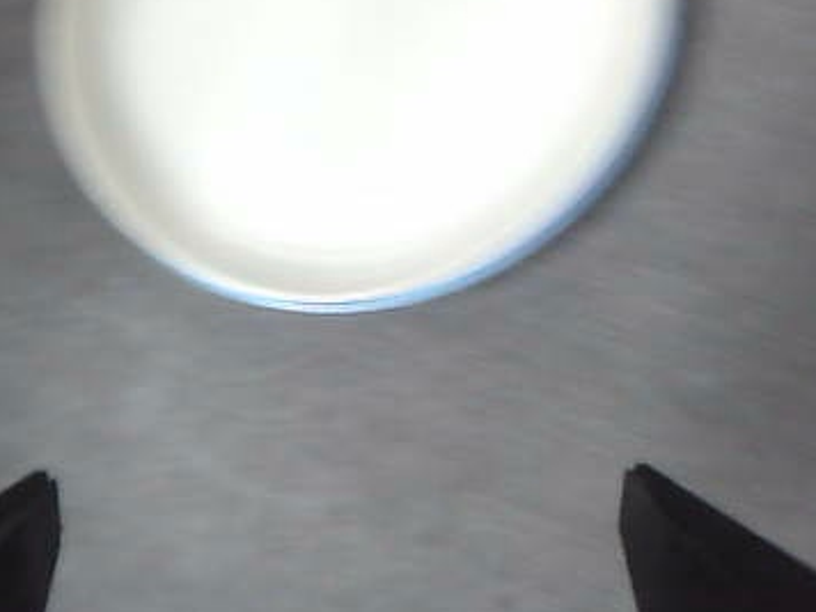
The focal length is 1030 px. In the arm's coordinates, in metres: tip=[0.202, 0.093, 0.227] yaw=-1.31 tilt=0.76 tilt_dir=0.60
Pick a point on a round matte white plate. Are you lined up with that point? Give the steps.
Round matte white plate: at (354, 24)
Spot straight below the gripper: (541, 575)
Gap right in the picture: about -0.053 m
Gap up in the picture: about 0.185 m
Picture right, in the arm's axes = (cos(yaw), sin(yaw)) = (cos(-1.31), sin(-1.31)) = (0.258, -0.966)
Picture up, in the arm's axes = (-sin(yaw), cos(yaw)) = (0.966, 0.258)
Move = gap right * picture right + gap up * picture up = -0.053 * (0.258, -0.966) + 0.185 * (0.966, 0.258) = (0.165, 0.099) m
New position = tip + move = (0.202, 0.093) + (0.165, 0.099) = (0.367, 0.192) m
Distance to move = sqrt(0.165^2 + 0.099^2) = 0.192 m
Lined up (within 0.02 m)? 0.192 >= 0.02, so no
